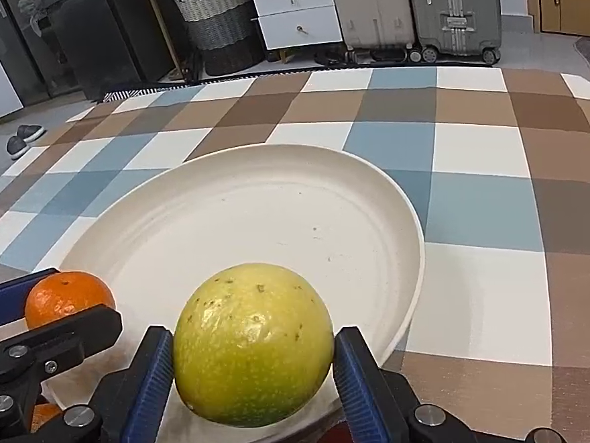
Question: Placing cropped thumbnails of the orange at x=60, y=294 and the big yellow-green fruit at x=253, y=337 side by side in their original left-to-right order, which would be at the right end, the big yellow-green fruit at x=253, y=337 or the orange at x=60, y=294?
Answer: the big yellow-green fruit

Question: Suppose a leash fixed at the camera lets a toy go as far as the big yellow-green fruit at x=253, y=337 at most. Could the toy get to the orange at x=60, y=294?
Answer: no

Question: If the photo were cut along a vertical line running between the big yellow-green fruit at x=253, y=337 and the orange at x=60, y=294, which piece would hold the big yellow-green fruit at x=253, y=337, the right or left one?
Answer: right

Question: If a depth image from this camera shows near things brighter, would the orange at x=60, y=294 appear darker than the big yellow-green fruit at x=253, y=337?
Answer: yes

